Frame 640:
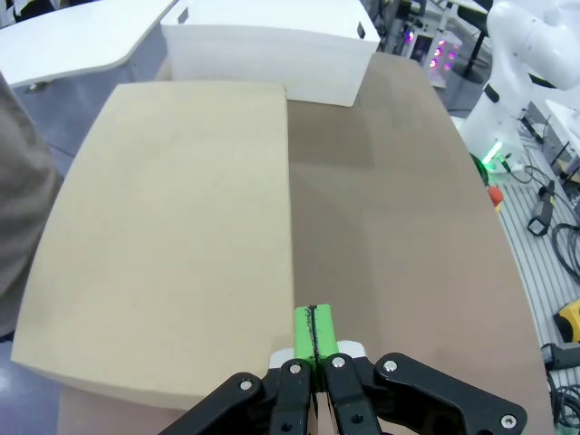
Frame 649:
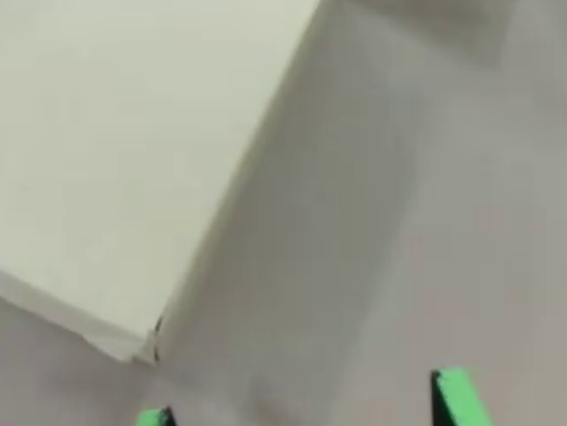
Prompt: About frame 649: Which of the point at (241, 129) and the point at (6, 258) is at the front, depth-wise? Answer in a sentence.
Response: The closer one is the point at (6, 258).

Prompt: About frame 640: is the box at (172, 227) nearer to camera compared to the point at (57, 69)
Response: yes

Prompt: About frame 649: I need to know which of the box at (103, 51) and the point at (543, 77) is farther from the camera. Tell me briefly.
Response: Farther: the point at (543, 77)

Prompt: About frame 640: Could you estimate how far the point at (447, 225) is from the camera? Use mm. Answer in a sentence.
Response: It's about 441 mm away.

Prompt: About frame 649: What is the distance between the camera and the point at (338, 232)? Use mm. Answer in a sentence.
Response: The camera is 426 mm from the point at (338, 232).

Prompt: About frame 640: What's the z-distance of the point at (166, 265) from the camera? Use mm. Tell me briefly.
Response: Roughly 224 mm.

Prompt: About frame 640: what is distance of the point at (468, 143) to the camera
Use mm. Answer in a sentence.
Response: It's roughly 709 mm from the lens.

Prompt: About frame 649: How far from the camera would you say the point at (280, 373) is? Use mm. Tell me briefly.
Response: Depth: 387 mm.

